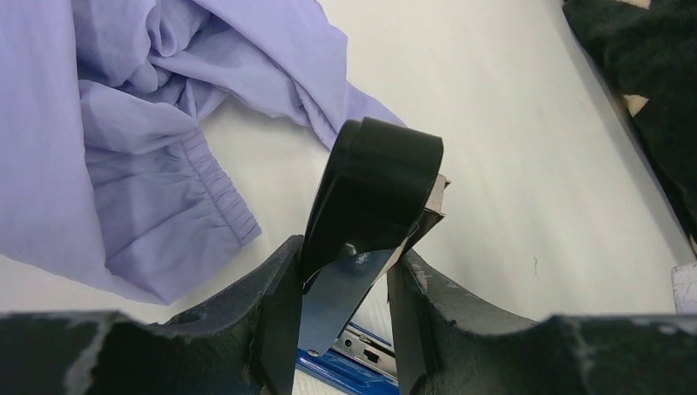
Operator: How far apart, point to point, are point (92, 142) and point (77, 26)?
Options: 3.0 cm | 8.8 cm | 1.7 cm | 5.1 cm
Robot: 5.1 cm
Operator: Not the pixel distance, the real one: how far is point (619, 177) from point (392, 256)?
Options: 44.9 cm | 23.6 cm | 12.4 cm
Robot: 44.9 cm
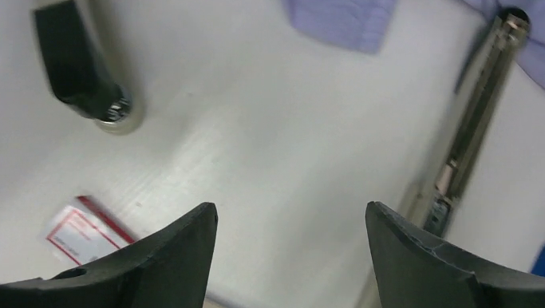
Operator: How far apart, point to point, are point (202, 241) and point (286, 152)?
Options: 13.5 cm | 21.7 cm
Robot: 13.5 cm
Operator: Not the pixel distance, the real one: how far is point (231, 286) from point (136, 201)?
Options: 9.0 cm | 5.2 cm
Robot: 9.0 cm
